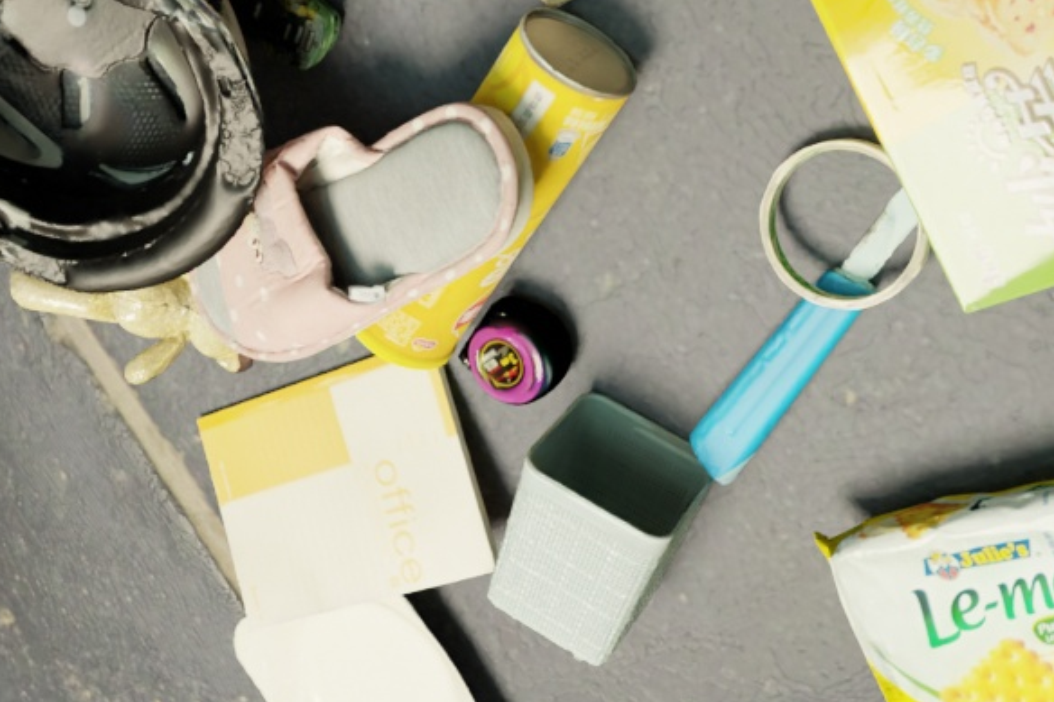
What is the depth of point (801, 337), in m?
0.85
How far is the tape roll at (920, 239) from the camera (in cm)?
83.1
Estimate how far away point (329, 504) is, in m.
1.03
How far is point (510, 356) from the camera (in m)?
0.92
